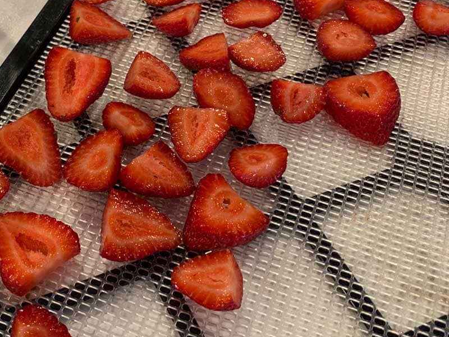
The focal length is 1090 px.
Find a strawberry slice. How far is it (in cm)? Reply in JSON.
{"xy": [220, 217], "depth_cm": 49.0}
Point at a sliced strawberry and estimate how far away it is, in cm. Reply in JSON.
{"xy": [31, 248], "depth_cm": 48.1}
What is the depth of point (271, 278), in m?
0.488
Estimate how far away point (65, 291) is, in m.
0.483
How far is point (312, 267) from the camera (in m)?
0.491
